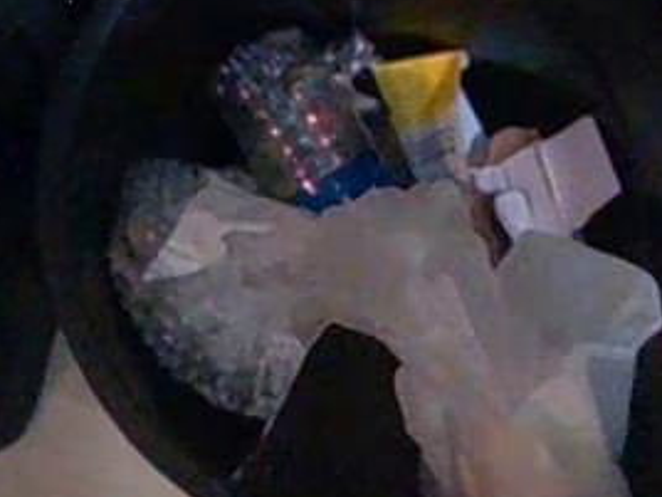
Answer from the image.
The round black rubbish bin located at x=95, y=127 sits 402 millimetres from the camera.
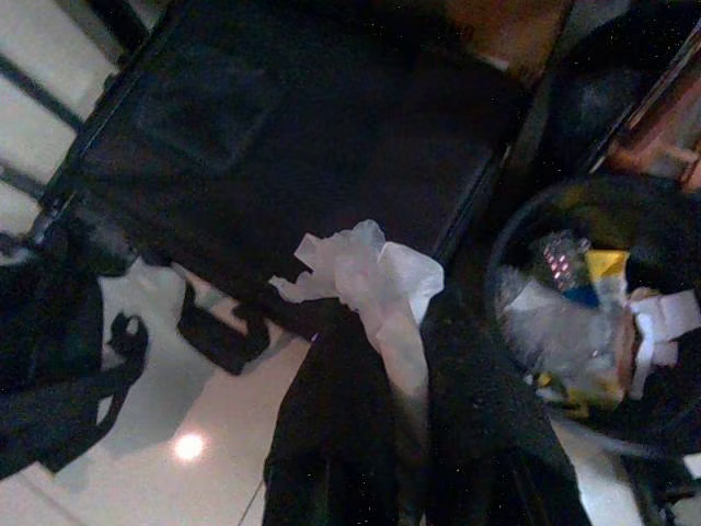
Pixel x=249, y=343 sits 628 millimetres from the camera.
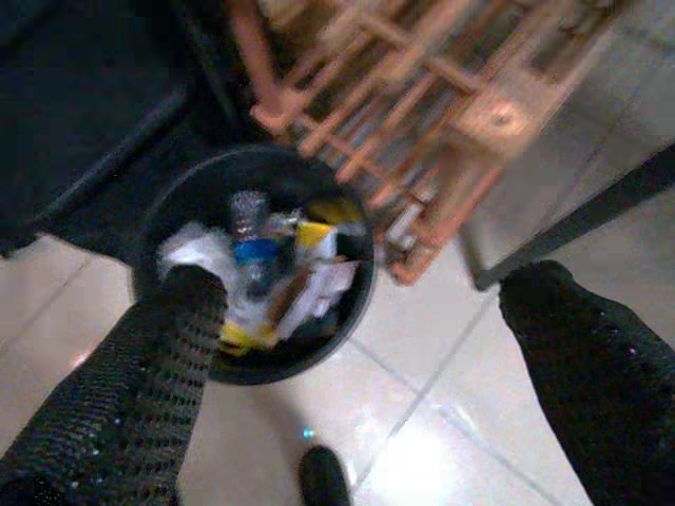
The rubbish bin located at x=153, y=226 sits 462 millimetres from the camera.
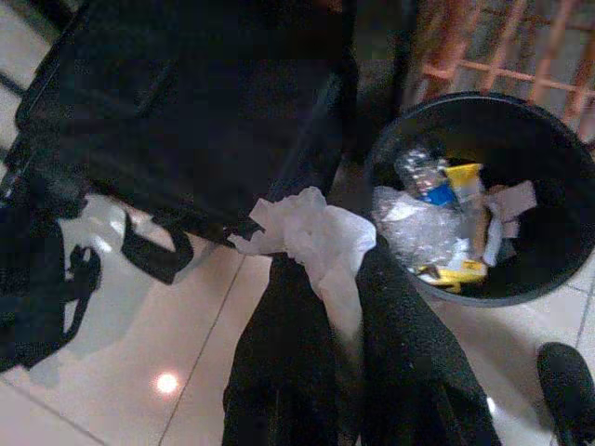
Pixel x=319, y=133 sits 462 millimetres from the camera.
